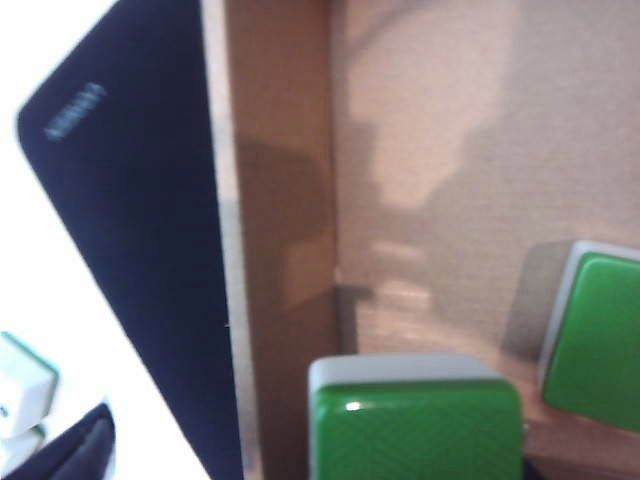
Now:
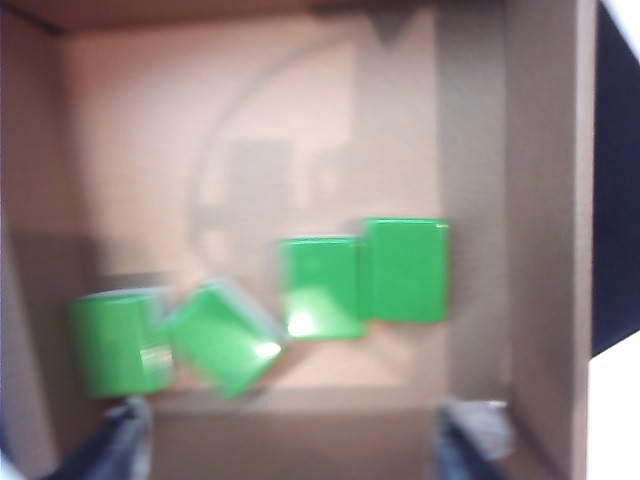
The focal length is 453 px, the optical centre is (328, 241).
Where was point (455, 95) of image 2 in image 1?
out of view
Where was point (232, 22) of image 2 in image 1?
out of view
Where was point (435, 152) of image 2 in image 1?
out of view
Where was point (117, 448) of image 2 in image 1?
on the gripper
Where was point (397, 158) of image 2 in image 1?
out of view
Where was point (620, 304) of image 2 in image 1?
out of view
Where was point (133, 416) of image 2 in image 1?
on the gripper
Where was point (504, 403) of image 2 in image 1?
out of view
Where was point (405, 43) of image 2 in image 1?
out of view
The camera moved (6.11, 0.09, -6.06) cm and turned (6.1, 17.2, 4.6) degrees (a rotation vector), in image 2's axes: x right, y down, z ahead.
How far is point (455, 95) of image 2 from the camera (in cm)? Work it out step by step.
In image 1: out of view, so can't triangulate
Depth ~ 19.0 cm
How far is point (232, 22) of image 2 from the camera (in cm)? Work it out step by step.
In image 1: out of view, so can't triangulate
Depth ~ 18.9 cm
